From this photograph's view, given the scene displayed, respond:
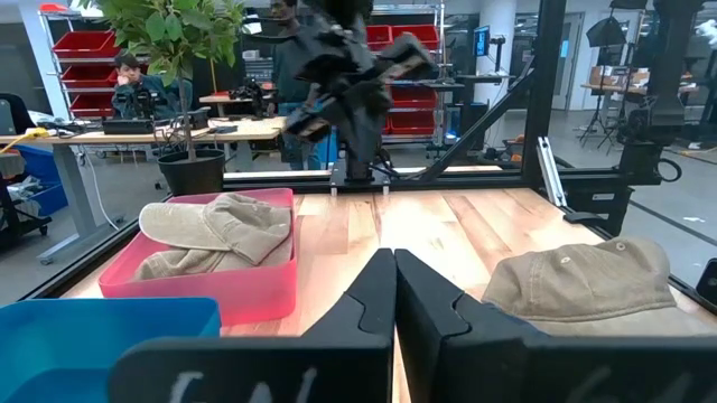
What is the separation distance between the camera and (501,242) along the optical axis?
0.548 metres

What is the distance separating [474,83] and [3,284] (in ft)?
14.817

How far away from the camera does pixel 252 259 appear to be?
405 millimetres

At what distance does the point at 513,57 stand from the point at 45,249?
491.3 centimetres

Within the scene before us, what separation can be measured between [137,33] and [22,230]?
2805mm

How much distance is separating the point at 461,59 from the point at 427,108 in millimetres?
737

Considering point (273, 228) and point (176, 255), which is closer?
point (176, 255)

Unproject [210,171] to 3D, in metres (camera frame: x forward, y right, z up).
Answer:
(0.674, -0.282, 0.062)

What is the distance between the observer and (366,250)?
53.1 cm

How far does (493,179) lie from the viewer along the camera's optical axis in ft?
2.609

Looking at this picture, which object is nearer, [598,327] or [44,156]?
[598,327]

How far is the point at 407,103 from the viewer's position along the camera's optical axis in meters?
5.034

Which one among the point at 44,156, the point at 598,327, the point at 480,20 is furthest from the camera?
the point at 480,20

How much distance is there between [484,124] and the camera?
756 millimetres

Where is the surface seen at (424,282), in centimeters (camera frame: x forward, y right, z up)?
(8.1, 1.4, -1.7)

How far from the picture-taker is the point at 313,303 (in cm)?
41.0

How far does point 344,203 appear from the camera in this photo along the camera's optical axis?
0.717 m
